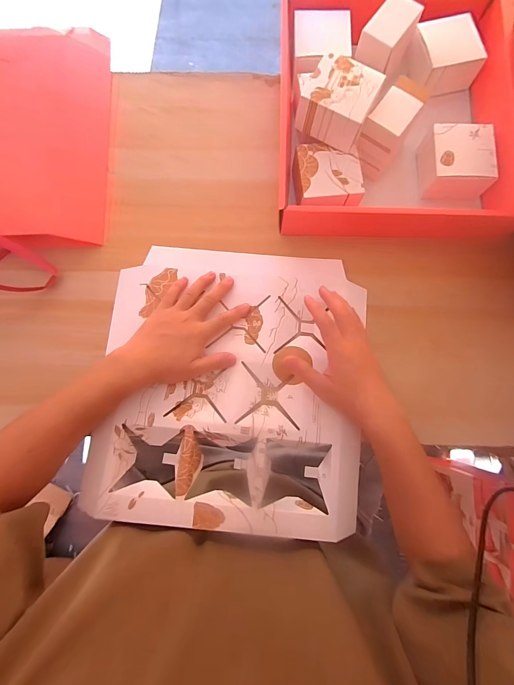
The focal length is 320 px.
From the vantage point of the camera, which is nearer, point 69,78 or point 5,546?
point 5,546

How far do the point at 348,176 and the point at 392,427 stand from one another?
0.338m

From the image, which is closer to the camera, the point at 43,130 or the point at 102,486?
the point at 102,486

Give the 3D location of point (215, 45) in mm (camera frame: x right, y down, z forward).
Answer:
(-188, -1343, 1455)

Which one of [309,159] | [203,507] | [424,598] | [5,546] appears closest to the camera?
[5,546]

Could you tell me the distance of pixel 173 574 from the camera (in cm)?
31.8

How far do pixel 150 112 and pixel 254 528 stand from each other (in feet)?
2.157

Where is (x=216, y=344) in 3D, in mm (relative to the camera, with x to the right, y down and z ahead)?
(-58, 3, 460)

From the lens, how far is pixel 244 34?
145.3cm

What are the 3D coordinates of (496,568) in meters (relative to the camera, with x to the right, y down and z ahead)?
(0.596, 0.566, 0.789)

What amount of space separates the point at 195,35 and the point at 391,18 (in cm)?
145.4

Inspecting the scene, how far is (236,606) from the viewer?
0.950 feet

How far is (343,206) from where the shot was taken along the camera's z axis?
462 mm

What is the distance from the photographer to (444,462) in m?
1.111

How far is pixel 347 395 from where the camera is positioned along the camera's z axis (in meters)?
0.376

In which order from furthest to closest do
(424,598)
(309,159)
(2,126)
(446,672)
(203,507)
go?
(2,126) > (309,159) > (203,507) > (424,598) > (446,672)

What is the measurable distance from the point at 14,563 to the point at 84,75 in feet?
2.327

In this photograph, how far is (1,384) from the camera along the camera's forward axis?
18.54 inches

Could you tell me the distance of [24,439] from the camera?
14.41 inches

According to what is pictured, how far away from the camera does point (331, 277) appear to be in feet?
1.515

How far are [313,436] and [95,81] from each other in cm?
68.9

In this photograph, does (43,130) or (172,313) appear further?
(43,130)

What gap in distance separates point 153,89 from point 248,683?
2.477ft
